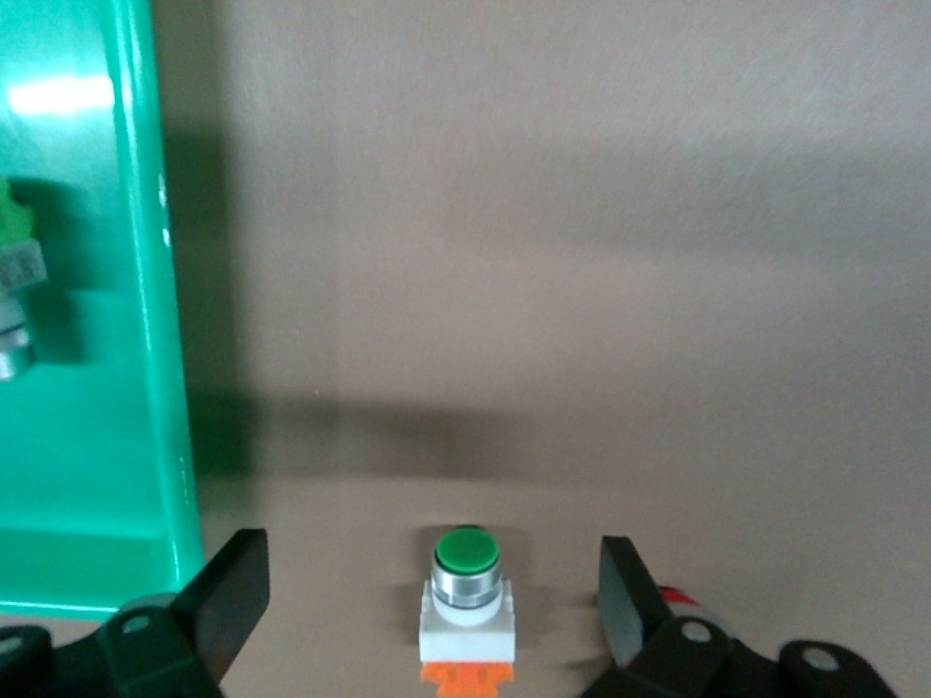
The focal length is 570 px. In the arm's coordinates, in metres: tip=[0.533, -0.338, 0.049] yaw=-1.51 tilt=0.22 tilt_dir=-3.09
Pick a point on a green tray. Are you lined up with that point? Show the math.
Green tray: at (98, 498)
Spot straight below the gripper: (443, 476)
Error right in the image ≈ -0.136 m
Error up in the image ≈ -0.008 m
Image right, in the arm's axes = (cos(yaw), sin(yaw)) = (cos(-1.51), sin(-1.51)) = (0.061, -0.998)
Image up, in the arm's axes = (-sin(yaw), cos(yaw)) = (0.998, 0.061)
Move = error right × image right + error up × image up = -0.136 × (0.061, -0.998) + (-0.008) × (0.998, 0.061) = (-0.016, 0.135) m
New position = tip + move = (0.533, -0.338) + (-0.016, 0.135) = (0.517, -0.203) m
Length of the move = √((-0.016)² + 0.135²) = 0.136 m
Lined up (within 0.02 m)? 0.136 ≥ 0.02, so no
